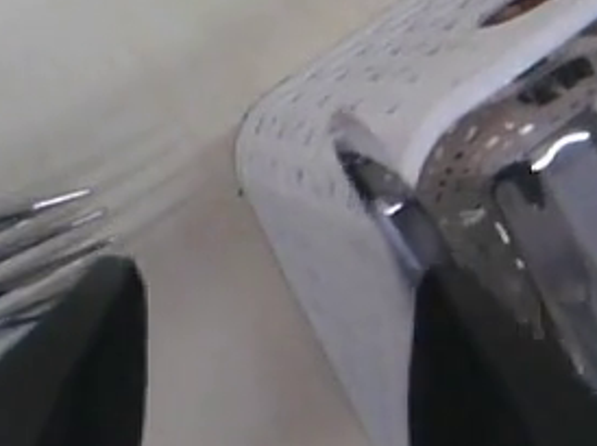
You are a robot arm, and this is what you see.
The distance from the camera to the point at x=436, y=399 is 110 millimeters.
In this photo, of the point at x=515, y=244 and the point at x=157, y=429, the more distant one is the point at x=157, y=429.
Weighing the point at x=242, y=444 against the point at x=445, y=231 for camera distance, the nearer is the point at x=445, y=231.
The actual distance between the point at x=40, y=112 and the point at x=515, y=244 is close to 95 millimeters.
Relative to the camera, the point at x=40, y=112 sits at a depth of 213 millimeters.
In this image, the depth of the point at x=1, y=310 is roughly 217 millimeters.
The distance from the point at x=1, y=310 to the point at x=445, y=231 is 89 millimeters.
